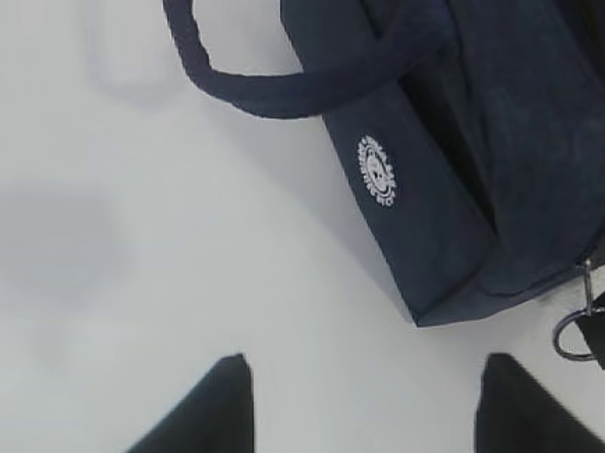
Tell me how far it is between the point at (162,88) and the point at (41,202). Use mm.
about 93 mm

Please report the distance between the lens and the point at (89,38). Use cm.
about 42.3 cm

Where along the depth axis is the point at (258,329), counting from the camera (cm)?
about 35.4 cm

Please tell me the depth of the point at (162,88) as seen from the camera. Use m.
about 0.407 m

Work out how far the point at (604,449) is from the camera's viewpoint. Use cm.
about 8.3 cm

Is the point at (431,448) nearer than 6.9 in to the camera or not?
no

